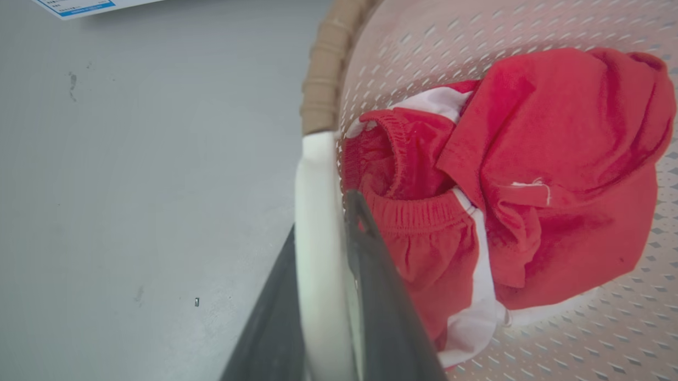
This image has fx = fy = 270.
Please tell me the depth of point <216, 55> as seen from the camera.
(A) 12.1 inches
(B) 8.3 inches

(A)

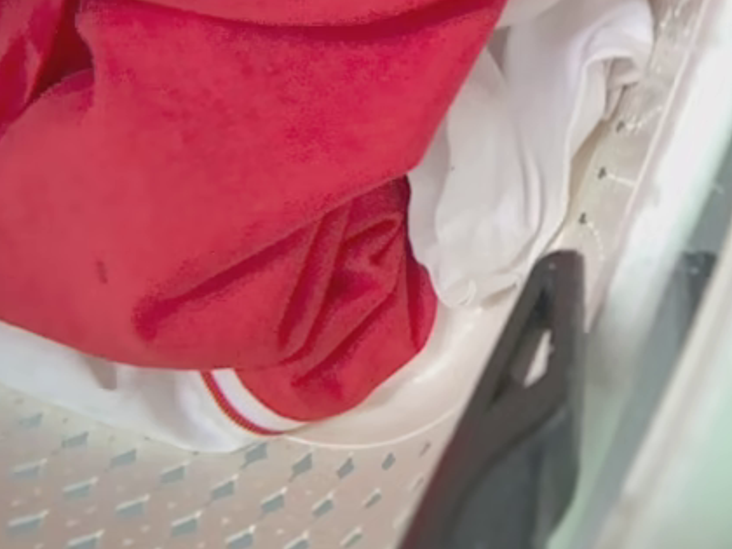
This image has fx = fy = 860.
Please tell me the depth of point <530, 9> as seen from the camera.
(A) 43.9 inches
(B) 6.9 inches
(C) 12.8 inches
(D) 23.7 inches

(B)

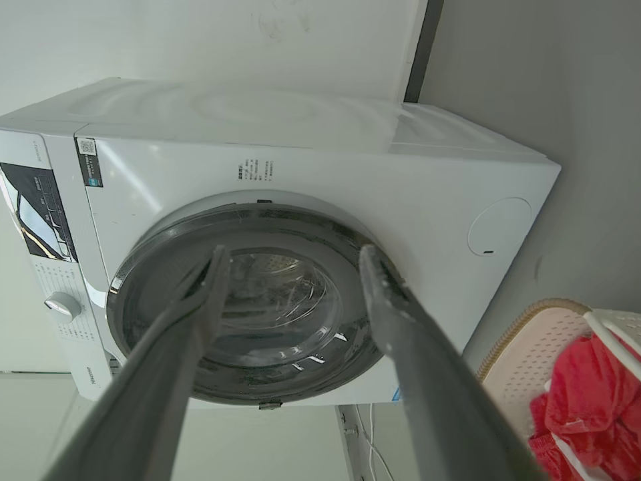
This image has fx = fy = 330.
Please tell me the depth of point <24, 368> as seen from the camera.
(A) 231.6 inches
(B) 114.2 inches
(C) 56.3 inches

(C)

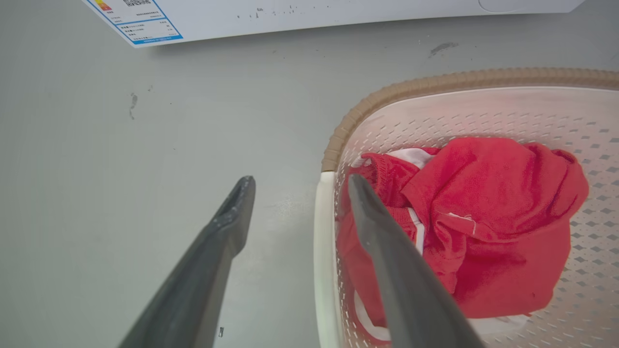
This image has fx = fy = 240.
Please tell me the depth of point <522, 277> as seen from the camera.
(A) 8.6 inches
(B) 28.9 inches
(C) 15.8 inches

(A)

